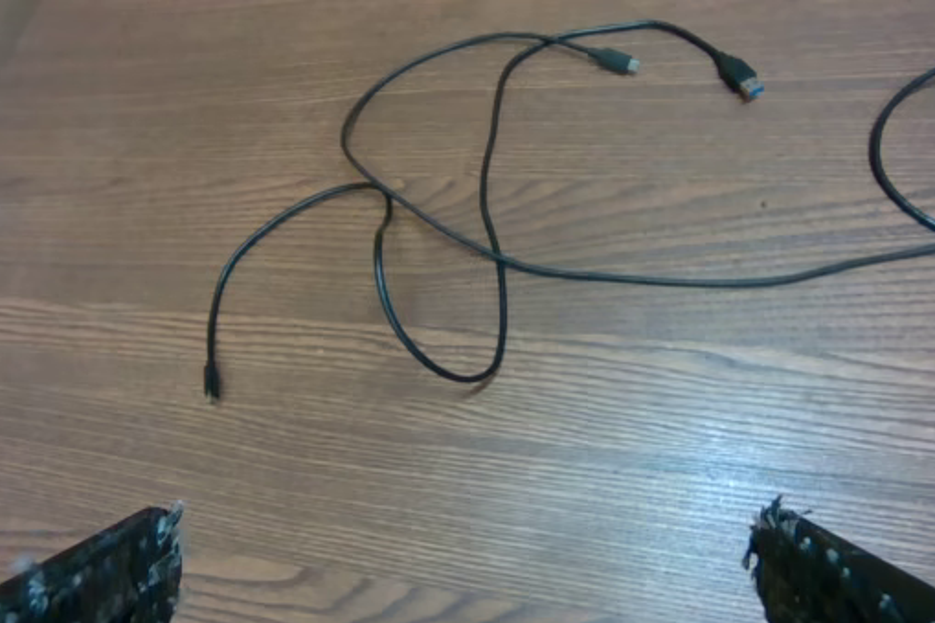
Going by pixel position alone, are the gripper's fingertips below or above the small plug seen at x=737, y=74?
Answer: In the frame, the gripper's fingertips are below the small plug seen at x=737, y=74.
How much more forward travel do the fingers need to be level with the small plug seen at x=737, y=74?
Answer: 40.2 cm ahead.
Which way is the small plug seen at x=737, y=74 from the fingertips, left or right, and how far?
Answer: Approximately 19.3 cm to the right.
